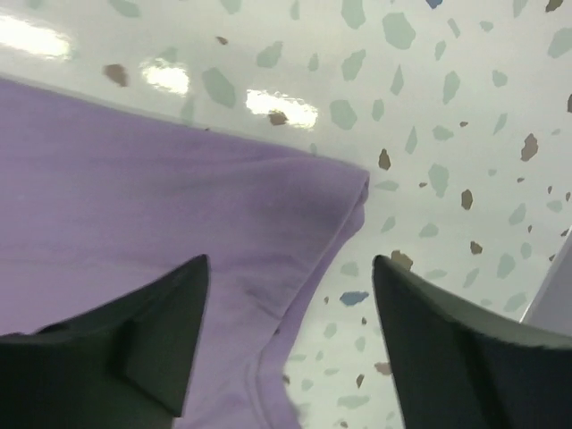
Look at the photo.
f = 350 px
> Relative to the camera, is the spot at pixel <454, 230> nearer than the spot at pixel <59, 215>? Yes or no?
No.
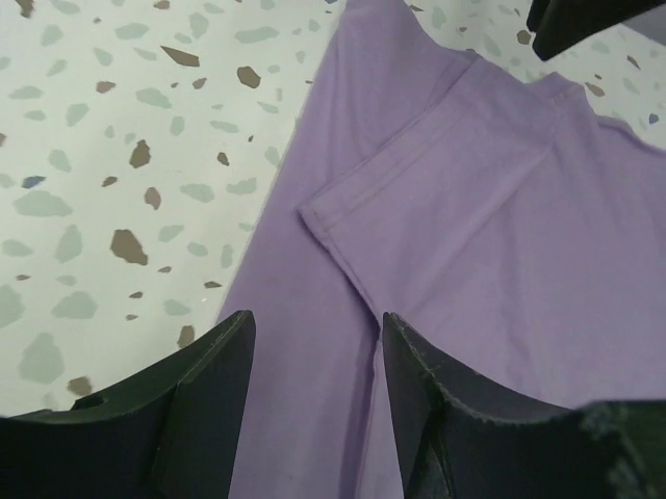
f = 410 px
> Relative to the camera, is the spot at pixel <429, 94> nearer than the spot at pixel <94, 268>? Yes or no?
No.
